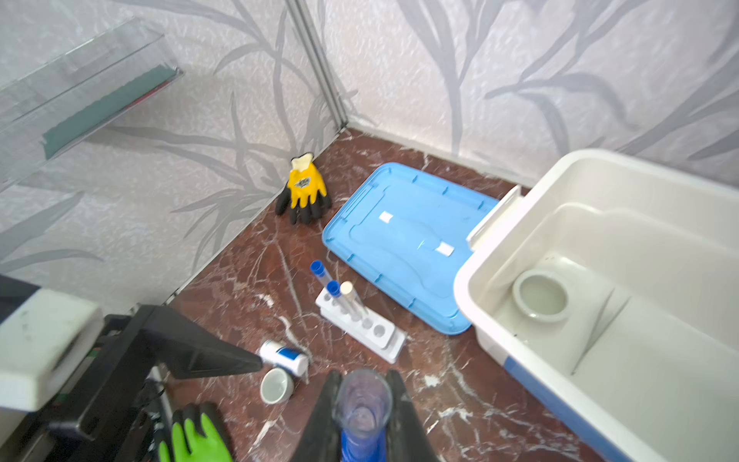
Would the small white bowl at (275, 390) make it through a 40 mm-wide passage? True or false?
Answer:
False.
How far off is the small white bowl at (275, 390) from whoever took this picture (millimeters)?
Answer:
About 406 mm.
